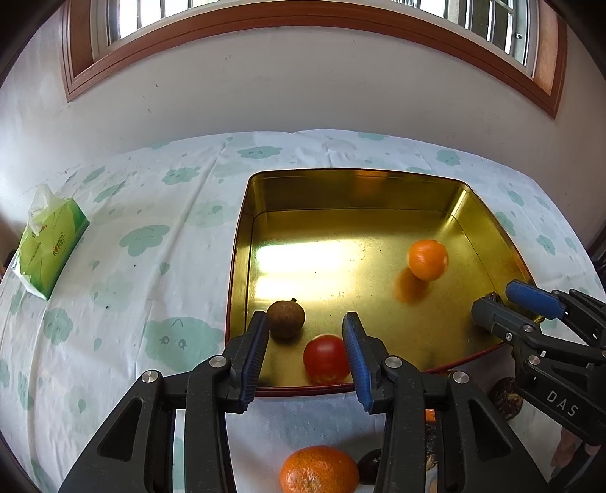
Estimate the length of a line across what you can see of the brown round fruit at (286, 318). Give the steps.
Real size ≈ 2.7 cm
Endpoints: (282, 300), (291, 339)
Size in the image = sqrt((291 - 282)^2 + (339 - 300)^2) = 40 px
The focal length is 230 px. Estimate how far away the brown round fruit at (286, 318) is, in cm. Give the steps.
Depth = focal length * real size / size in the image = 230 * 2.7 / 40 = 15.5 cm
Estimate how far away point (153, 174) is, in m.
0.298
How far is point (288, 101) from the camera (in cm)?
43.6
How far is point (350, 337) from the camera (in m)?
0.100
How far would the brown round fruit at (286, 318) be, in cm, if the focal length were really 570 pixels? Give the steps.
Depth = focal length * real size / size in the image = 570 * 2.7 / 40 = 38.5 cm
